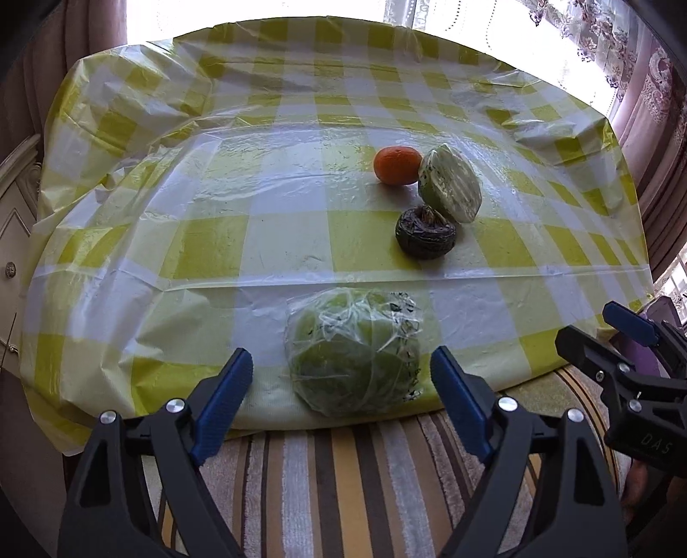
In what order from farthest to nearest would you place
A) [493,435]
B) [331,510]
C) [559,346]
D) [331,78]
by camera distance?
1. [331,78]
2. [559,346]
3. [331,510]
4. [493,435]

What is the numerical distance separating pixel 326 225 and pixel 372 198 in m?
0.05

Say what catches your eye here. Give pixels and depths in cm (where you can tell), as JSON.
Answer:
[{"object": "wrapped pale green half vegetable", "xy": [451, 189], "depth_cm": 17.1}, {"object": "white dresser", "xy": [13, 241]}, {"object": "checked plastic cloth", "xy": [258, 241], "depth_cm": 16.8}, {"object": "striped cover", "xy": [344, 472], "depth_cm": 9.4}, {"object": "dark brown bulb", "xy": [425, 236], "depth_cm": 15.7}]

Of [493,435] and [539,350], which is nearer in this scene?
[493,435]

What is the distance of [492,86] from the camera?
0.40 meters

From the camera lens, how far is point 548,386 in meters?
0.12

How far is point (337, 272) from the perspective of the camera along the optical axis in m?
0.16

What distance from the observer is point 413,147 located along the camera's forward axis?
272mm

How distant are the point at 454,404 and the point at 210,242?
170 mm

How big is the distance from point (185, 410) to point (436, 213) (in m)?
0.17

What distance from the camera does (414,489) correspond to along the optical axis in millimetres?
84

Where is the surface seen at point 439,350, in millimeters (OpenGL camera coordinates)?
(42, -29, -105)

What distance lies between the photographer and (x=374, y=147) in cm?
25.9

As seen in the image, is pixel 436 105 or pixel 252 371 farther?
pixel 436 105

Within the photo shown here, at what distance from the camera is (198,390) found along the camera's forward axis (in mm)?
78

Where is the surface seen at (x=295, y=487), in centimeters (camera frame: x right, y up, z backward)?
(-2.0, -8.8, -8.8)

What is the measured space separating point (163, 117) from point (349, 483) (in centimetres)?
45.5

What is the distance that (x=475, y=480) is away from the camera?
8.2 cm
